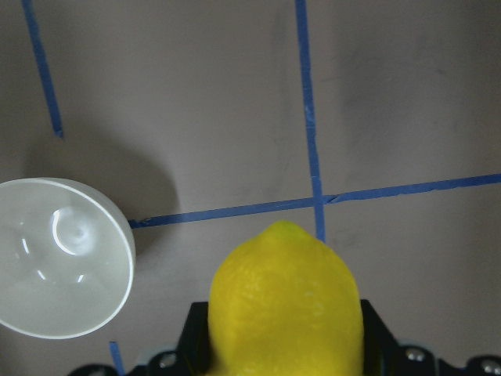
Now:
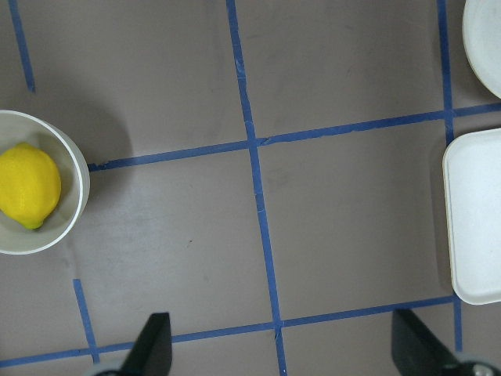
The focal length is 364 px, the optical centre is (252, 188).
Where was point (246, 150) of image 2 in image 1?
[311, 208]
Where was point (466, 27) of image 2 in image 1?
out of view
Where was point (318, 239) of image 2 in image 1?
[384, 303]
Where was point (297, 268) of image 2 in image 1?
hidden
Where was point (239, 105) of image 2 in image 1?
[306, 158]
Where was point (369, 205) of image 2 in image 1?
[443, 269]
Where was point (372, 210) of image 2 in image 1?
[445, 273]
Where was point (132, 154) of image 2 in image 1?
[179, 211]
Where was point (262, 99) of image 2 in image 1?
[333, 151]
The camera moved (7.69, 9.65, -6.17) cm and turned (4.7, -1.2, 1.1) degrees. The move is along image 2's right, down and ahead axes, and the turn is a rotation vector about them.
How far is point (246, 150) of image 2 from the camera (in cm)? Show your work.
Same point in image 1: (311, 208)
Lens distortion: small
Without the rotation = (311, 208) rotated by (-4.7, 1.2, -1.1) degrees = (320, 237)
Disparity in y = 237 − 150 = 87 px
Pixels from centre = 237 − 188 = 49 px
Depth = (focal length × move down − pixels from centre × move ahead) / disparity = (364 × 9.65 − 49 × (-6.17)) / 87 = (3512.6 − (-302.33)) / 87 = 3814.93 / 87 = 43.8 cm
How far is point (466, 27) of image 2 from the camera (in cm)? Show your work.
Same point in image 1: out of view, so can't triangulate
Depth by eye ≈ 40.3 cm
